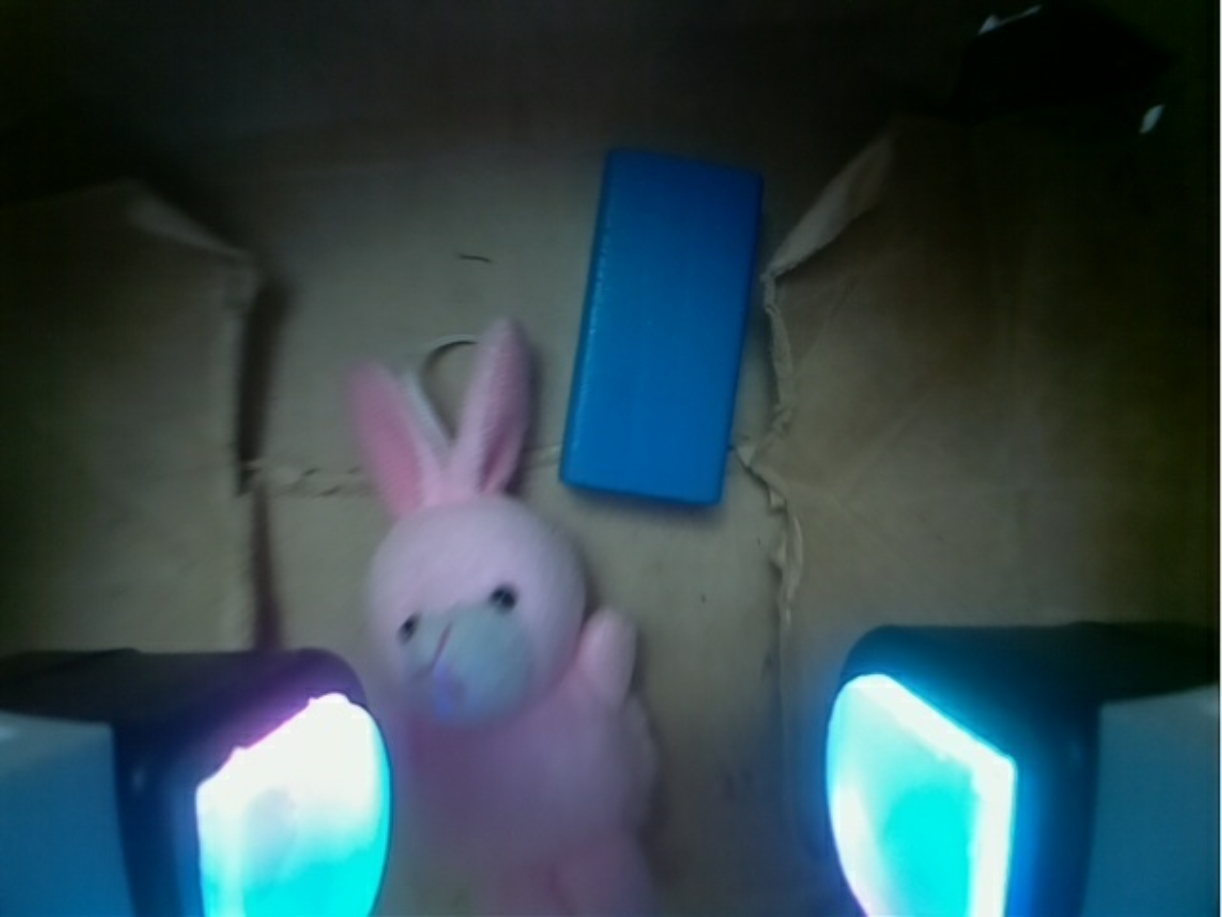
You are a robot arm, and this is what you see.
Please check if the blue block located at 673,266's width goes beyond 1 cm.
Yes
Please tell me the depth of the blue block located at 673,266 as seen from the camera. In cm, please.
The blue block located at 673,266 sits about 11.4 cm away.
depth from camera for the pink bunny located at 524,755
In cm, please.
I'd say 9.9 cm.
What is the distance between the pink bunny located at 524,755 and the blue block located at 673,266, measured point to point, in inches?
My estimate is 3.5 in.
